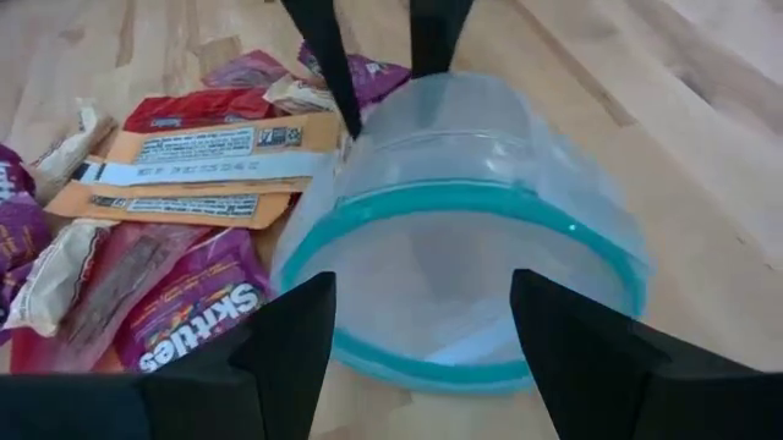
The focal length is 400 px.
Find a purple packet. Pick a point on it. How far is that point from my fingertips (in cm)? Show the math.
Where the fingertips would meet: pixel (424, 289), depth ≈ 10.9 cm
Purple packet: pixel (211, 292), depth ≈ 19.1 cm
Forward = object depth − fingertip depth = 19.1 − 10.9 = 8.2 cm
Right of the fingertips ≈ -9.5 cm
Down from the fingertips ≈ 1.6 cm
Total distance = √(forward² + right² + down²) = √(8.2² + (-9.5)² + 1.6²) = 12.7 cm
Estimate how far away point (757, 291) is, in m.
0.172
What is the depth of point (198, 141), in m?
0.242
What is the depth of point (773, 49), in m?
0.250
